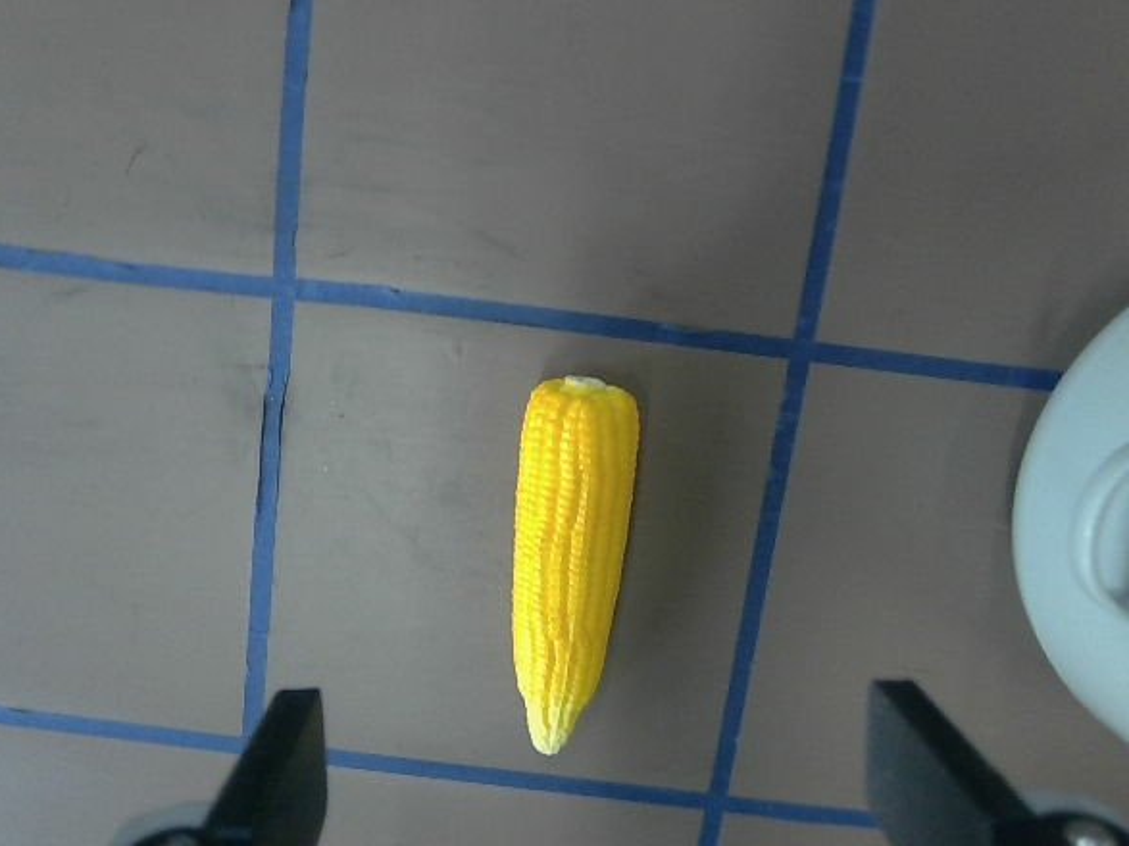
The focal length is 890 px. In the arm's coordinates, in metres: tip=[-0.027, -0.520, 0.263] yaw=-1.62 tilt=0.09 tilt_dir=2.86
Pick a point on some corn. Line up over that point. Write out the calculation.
Corn: at (579, 427)
Spot straight below the gripper: (558, 425)
Error right in the picture ~ 0.009 m
Error up in the picture ~ -0.001 m
Picture right, in the arm's axes = (cos(yaw), sin(yaw)) = (cos(-1.62), sin(-1.62)) = (-0.049, -0.999)
Picture up, in the arm's axes = (-sin(yaw), cos(yaw)) = (0.999, -0.049)
Move = error right * picture right + error up * picture up = 0.009 * (-0.049, -0.999) + (-0.001) * (0.999, -0.049) = (-0.001, -0.009) m
Target = tip + move = (-0.027, -0.520) + (-0.001, -0.009) = (-0.028, -0.529) m
Length of the move = sqrt((-0.001)**2 + (-0.009)**2) = 0.009 m
Lined up to begin with (within 0.02 m)? 0.009 < 0.02, so yes
